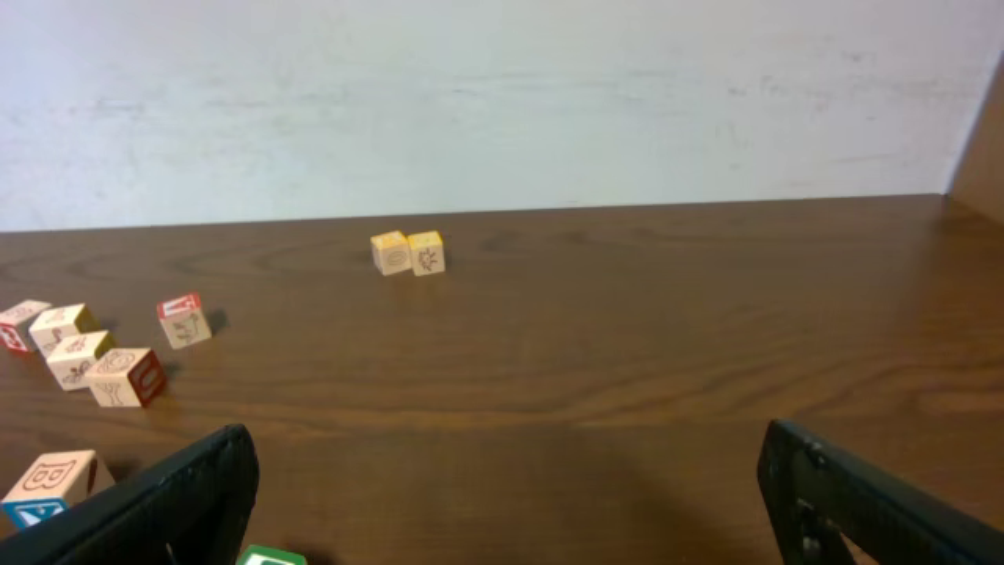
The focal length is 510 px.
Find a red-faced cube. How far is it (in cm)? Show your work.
Position in the image: (127, 379)
Endpoints: (125, 349), (125, 405)
Size in pixels = 405 - 349 = 56 px
Actual size ~ 3.9 cm
Distance from the camera = focal length * actual size / size in pixels = 510 * 3.9 / 56 = 35.5 cm
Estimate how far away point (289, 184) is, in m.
0.604
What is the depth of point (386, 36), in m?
0.524
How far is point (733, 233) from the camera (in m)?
0.546
